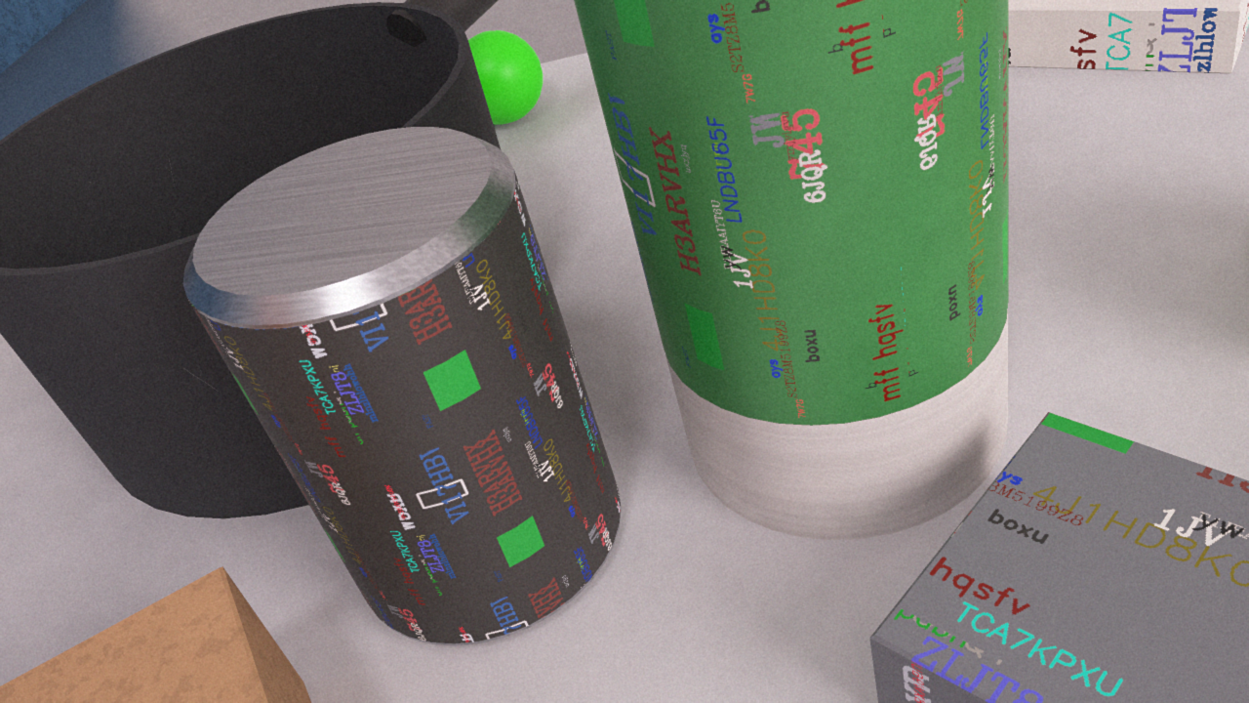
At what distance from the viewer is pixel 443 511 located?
23.1cm

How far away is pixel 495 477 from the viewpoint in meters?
0.232

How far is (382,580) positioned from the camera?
250 millimetres

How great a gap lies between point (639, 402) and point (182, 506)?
145 mm

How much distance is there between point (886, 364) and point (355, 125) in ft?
0.873

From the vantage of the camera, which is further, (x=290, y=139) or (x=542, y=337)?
(x=290, y=139)

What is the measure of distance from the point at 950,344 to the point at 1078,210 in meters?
0.147

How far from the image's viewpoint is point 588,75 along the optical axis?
0.528 m

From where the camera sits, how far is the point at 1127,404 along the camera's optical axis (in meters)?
0.278

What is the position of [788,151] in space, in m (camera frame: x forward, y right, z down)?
(0.197, 0.031, -0.038)

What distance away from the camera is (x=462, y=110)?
0.309 metres

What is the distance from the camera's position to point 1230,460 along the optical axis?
25.7 cm

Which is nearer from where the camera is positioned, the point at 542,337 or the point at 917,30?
the point at 917,30

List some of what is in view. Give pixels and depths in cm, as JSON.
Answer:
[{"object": "can", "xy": [415, 377], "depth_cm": 21.0}]

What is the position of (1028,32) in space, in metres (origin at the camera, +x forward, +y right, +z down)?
(0.423, 0.163, -0.128)

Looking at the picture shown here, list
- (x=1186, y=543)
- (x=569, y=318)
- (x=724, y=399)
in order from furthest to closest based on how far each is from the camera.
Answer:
1. (x=569, y=318)
2. (x=724, y=399)
3. (x=1186, y=543)

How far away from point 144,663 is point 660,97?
15.8 centimetres

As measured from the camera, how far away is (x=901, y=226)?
0.209 m
